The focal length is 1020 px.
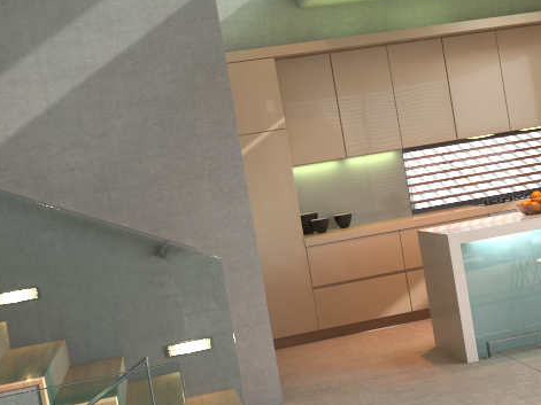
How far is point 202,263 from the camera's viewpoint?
530 cm

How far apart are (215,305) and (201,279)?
155 millimetres

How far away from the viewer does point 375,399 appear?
6320 mm

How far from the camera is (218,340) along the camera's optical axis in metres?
5.32

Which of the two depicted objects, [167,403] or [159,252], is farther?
[159,252]

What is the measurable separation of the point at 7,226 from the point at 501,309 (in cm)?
351

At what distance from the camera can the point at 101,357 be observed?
17.2 feet

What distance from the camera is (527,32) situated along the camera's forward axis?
9230 mm

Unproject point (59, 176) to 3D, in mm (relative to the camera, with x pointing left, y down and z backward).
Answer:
(1300, -165, -6522)

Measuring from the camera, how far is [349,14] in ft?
30.9

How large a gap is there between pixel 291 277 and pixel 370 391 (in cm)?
233

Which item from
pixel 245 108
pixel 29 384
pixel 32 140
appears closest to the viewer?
pixel 29 384

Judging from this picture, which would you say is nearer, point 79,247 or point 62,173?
point 79,247

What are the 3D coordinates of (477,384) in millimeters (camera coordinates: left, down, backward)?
(-1279, 1135, -6203)

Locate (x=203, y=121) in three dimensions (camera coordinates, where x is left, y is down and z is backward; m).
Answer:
(0.42, -0.52, -6.62)

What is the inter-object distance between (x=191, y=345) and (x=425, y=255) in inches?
106

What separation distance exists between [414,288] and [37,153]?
3.76 m

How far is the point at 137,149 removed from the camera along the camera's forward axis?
259 inches

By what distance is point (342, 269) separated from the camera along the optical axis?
28.9 feet

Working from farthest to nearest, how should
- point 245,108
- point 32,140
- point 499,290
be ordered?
1. point 245,108
2. point 499,290
3. point 32,140

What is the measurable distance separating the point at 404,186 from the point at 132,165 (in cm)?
363

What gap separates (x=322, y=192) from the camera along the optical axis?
941 centimetres
